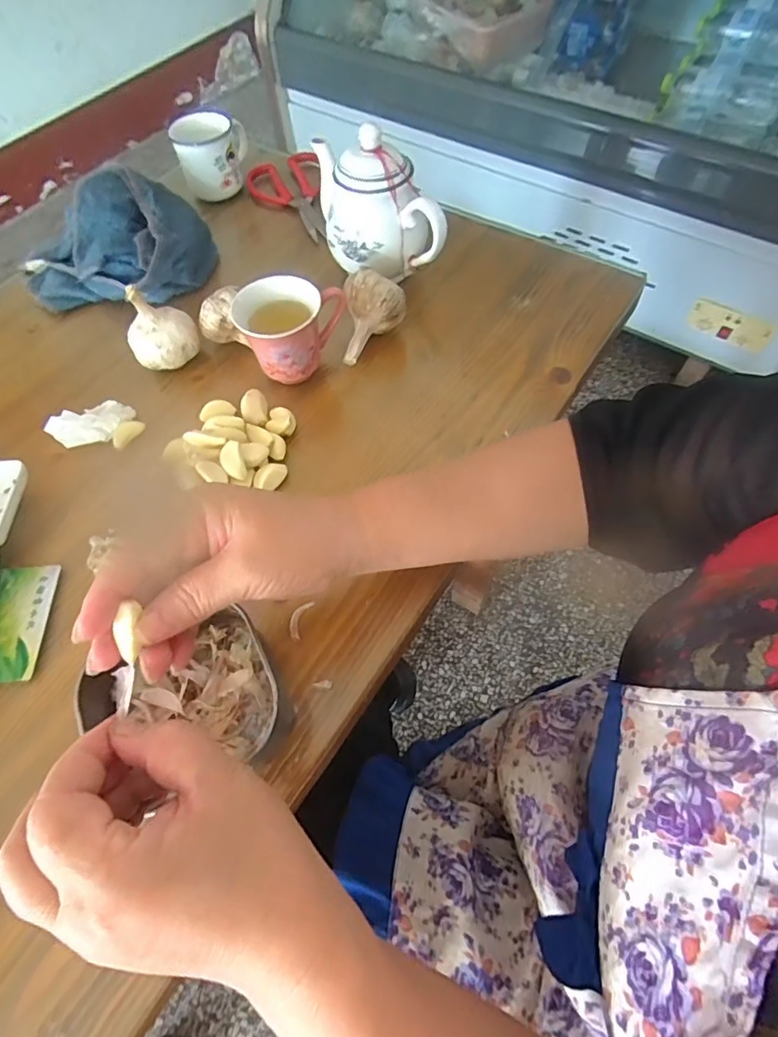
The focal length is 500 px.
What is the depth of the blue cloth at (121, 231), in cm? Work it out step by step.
Edges: (23, 263), (218, 263)
Actual size: about 20.1 cm
Size in the image = 218 - 23 = 195 px
Distance from the camera = focal length * actual size / size in the image = 500 * 20.1 / 195 = 51.5 cm
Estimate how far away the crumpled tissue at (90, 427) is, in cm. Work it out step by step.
Edges: (45, 432), (135, 412)
Actual size: about 8.0 cm
Size in the image = sqrt((135 - 45)^2 + (432 - 412)^2) = 92 px
Distance from the camera = focal length * actual size / size in the image = 500 * 8.0 / 92 = 43.5 cm
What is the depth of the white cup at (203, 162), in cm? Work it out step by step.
Edges: (207, 109), (208, 203)
Actual size: about 11.0 cm
Size in the image = sqrt((208 - 207)^2 + (203 - 109)^2) = 94 px
Distance from the camera = focal length * actual size / size in the image = 500 * 11.0 / 94 = 58.5 cm
